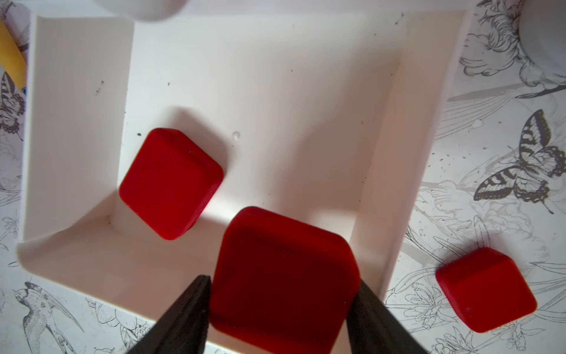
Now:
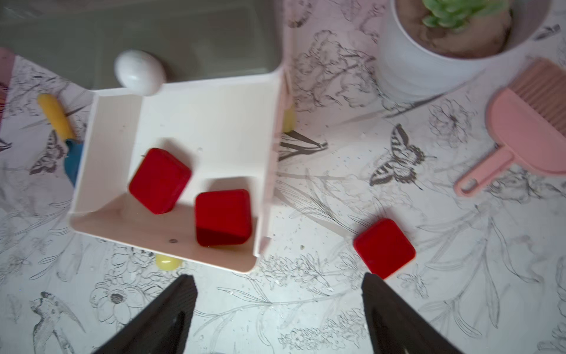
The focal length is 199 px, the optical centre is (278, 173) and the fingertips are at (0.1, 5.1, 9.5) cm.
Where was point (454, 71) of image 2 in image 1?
out of view
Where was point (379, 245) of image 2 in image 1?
[484, 288]
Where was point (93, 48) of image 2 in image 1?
out of view
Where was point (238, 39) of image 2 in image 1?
out of view
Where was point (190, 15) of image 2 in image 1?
out of view
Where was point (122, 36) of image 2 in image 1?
out of view
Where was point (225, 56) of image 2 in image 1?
out of view
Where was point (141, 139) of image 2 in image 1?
[137, 107]
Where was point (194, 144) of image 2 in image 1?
[227, 124]
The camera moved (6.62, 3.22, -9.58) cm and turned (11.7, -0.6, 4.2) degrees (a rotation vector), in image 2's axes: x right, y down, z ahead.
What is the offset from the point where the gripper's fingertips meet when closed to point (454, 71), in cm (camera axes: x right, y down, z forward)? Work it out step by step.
Same point in image 1: out of view, so can't triangulate
Depth ≈ 18.5 cm
Right of the camera ≈ 16.4 cm
Down from the camera ≈ -8.9 cm
From the fingertips = (right, down, depth) − fingertips = (16.4, -8.9, 18.5) − (0.1, 5.1, 9.5) = (16.3, -14.0, 9.0) cm
Would the fingertips close on that exact spot? no
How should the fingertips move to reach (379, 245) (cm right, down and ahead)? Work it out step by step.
Same point in image 1: (484, 288)
Lens distortion: small
With the camera's turn undone = (484, 288) rotated by (-11.7, 0.6, -4.2) degrees = (531, 333)
Shift in x = 531 − 379 = 152 px
Pixels from centre = 531 − 278 = 253 px
Depth = (focal length × move right − pixels from centre × move ahead) ÷ shift = (199 × 6.62 − 253 × (-9.58)) ÷ 152 = (1317.38 − (-2423.74)) ÷ 152 = 3741.12 ÷ 152 = 24.6 cm
Right of the camera ≈ 12.4 cm
Down from the camera ≈ 8.3 cm
From the fingertips = (right, down, depth) − fingertips = (12.4, 8.3, 24.6) − (0.1, 5.1, 9.5) = (12.3, 3.2, 15.1) cm
Would the fingertips close on that exact spot? no
